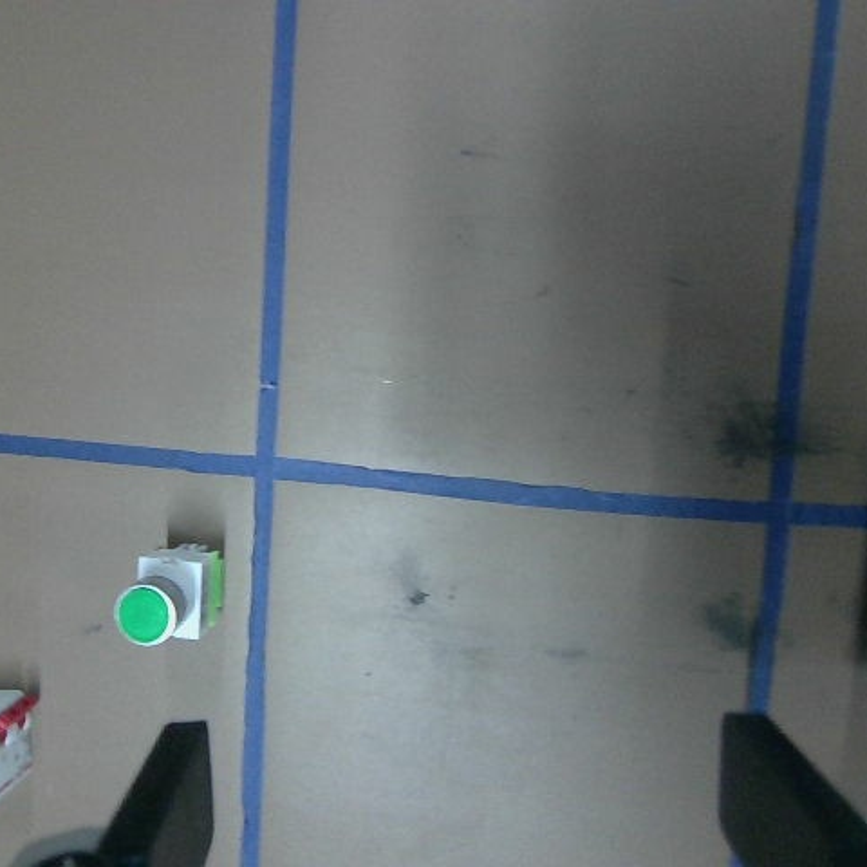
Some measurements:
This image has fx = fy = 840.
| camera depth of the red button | red button not found |
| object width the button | 2.7 cm |
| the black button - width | not visible |
